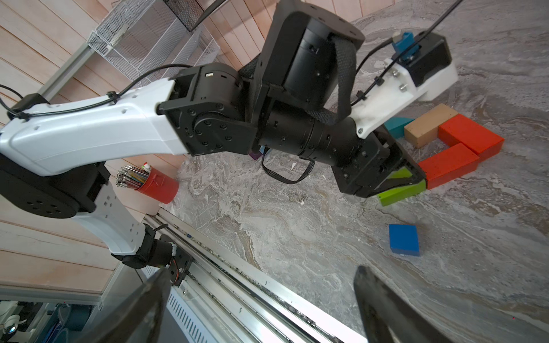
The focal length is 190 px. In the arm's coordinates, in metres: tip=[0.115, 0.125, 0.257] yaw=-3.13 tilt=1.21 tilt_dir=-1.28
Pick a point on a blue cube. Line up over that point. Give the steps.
Blue cube: at (403, 233)
Going straight down, the gripper lands at: (373, 310)
Error right in the picture ≈ 0.065 m
Error up in the picture ≈ 0.074 m
Picture right, in the arm's axes = (cos(yaw), sin(yaw)) = (cos(-3.13), sin(-3.13)) = (-1.000, -0.012)
Picture up, in the arm's axes = (-sin(yaw), cos(yaw)) = (0.012, -1.000)
Move = error right × picture right + error up × picture up = 0.065 × (-1.000, -0.012) + 0.074 × (0.012, -1.000) = (-0.064, -0.075) m
Goal = tip + move = (0.115, 0.125) + (-0.064, -0.075) = (0.051, 0.050) m
Length of the move = √((-0.064)² + (-0.075)²) = 0.099 m
Already lined up (within 0.02 m)? 0.099 ≥ 0.02, so no
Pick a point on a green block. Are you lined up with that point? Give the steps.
Green block: at (399, 193)
Going straight down, the gripper lands at: (373, 310)
Error right in the picture ≈ 0.081 m
Error up in the picture ≈ 0.130 m
Picture right, in the arm's axes = (cos(yaw), sin(yaw)) = (cos(-3.13), sin(-3.13)) = (-1.000, -0.012)
Picture up, in the arm's axes = (-sin(yaw), cos(yaw)) = (0.012, -1.000)
Move = error right × picture right + error up × picture up = 0.081 × (-1.000, -0.012) + 0.130 × (0.012, -1.000) = (-0.079, -0.131) m
Goal = tip + move = (0.115, 0.125) + (-0.079, -0.131) = (0.036, -0.006) m
Length of the move = √((-0.079)² + (-0.131)²) = 0.153 m
Lined up (within 0.02 m)? 0.153 ≥ 0.02, so no
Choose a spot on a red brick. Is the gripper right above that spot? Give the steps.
Red brick: at (454, 162)
Going straight down, the gripper lands at: (373, 310)
Error right in the picture ≈ 0.153 m
Error up in the picture ≈ 0.147 m
Picture right, in the arm's axes = (cos(yaw), sin(yaw)) = (cos(-3.13), sin(-3.13)) = (-1.000, -0.012)
Picture up, in the arm's axes = (-sin(yaw), cos(yaw)) = (0.012, -1.000)
Move = error right × picture right + error up × picture up = 0.153 × (-1.000, -0.012) + 0.147 × (0.012, -1.000) = (-0.151, -0.149) m
Goal = tip + move = (0.115, 0.125) + (-0.151, -0.149) = (-0.036, -0.024) m
Length of the move = √((-0.151)² + (-0.149)²) = 0.212 m
Lined up (within 0.02 m)? 0.212 ≥ 0.02, so no
